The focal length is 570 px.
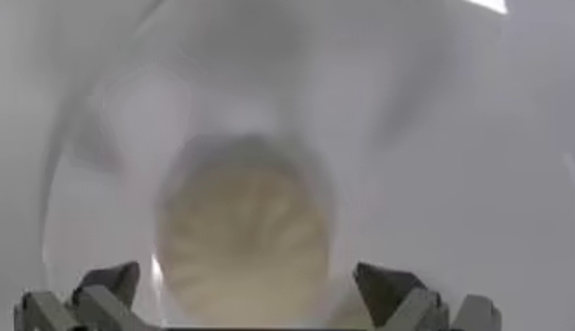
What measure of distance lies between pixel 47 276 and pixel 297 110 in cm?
14.8

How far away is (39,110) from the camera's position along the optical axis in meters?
0.271

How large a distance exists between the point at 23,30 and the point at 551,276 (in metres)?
0.298

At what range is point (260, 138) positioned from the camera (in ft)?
0.940

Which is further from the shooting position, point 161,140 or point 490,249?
point 490,249

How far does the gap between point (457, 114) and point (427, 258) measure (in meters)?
0.076

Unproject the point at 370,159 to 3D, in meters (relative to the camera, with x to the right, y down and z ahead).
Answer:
(0.041, -0.003, 0.298)

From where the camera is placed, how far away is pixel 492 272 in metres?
0.314

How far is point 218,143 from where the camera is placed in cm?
28.2

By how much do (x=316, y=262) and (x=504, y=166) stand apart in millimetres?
110

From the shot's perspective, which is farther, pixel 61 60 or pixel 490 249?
pixel 490 249

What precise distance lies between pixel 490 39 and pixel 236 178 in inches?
5.69

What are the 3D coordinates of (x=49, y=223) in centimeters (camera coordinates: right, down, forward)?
(-11.5, 2.8, 26.6)

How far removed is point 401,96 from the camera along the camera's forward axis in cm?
29.8

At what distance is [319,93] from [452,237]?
0.338ft

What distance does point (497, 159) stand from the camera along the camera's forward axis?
1.014 feet

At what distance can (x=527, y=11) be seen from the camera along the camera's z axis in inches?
11.42

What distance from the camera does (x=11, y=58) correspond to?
267 mm

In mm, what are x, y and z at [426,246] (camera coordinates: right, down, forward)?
(71, 42, 308)

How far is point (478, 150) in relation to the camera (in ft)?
1.009

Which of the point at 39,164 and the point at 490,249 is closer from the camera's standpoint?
the point at 39,164
